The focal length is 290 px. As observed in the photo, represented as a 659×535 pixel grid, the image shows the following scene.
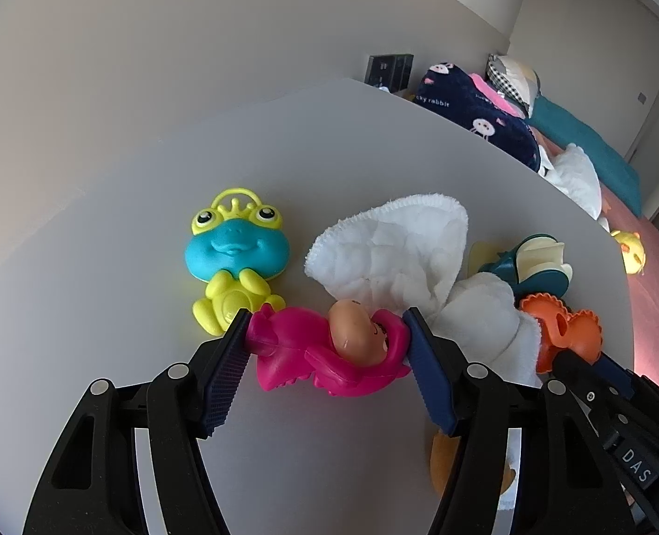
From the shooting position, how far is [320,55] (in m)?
0.30

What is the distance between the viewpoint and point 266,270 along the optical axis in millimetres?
136

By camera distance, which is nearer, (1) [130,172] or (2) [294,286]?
(2) [294,286]

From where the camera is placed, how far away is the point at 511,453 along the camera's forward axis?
0.286ft

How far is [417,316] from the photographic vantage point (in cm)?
10.5

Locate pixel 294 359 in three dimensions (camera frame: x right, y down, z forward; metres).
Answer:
(-0.013, 0.033, 0.099)

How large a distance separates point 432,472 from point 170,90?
321 mm

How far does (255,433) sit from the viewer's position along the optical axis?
0.11m

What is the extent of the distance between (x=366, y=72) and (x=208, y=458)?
51.8 cm

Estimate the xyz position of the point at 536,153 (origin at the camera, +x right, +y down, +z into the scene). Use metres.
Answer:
(0.413, -0.219, 0.426)

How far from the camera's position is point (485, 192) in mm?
240

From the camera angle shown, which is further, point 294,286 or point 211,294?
point 294,286

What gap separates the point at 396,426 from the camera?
0.390 ft

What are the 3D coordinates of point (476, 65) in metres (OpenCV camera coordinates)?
(0.686, -0.922, 0.954)

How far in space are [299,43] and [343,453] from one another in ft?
1.23

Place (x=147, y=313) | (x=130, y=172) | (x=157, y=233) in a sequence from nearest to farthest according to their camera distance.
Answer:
(x=147, y=313), (x=157, y=233), (x=130, y=172)

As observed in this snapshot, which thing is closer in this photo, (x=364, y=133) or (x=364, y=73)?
(x=364, y=133)

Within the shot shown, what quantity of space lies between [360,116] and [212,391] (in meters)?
0.31

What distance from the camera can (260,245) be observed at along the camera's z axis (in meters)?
0.13

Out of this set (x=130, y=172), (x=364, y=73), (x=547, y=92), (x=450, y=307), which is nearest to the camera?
(x=450, y=307)

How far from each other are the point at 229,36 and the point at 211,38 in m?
0.02

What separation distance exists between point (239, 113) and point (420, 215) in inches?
9.35

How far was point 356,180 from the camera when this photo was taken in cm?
21.9
